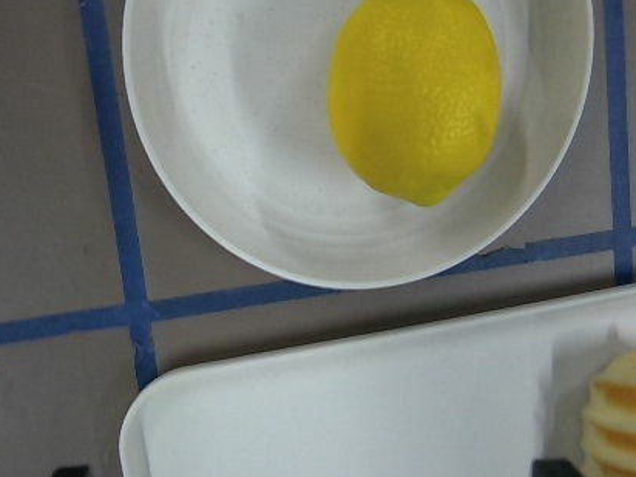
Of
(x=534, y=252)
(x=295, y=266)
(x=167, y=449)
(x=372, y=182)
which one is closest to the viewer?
(x=372, y=182)

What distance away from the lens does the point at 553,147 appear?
1.068ft

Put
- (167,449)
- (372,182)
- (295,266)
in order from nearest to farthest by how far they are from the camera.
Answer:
1. (372,182)
2. (295,266)
3. (167,449)

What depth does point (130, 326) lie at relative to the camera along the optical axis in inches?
12.55

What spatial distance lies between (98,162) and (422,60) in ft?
0.464

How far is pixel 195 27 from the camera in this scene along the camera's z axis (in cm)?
29.4

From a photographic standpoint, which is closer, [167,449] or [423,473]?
[167,449]

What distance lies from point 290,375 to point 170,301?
0.220 feet

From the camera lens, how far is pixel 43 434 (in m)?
0.319

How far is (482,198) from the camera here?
0.332 m

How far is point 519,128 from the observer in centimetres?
33.2

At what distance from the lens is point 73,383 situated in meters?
0.318

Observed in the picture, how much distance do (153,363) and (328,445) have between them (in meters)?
0.094

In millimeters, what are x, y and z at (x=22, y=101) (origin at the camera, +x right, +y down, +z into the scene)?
(-123, -57, 290)

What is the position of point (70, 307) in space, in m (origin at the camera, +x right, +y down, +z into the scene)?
(-0.110, 0.031, 0.311)

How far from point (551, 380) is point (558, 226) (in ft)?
0.254

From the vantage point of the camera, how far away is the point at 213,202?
301mm

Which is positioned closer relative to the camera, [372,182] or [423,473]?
[372,182]

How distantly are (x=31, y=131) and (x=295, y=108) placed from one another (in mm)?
113

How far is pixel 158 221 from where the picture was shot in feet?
1.026

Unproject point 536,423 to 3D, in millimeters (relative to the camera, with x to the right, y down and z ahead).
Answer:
(109, 93, 373)

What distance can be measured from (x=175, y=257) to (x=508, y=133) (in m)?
0.161
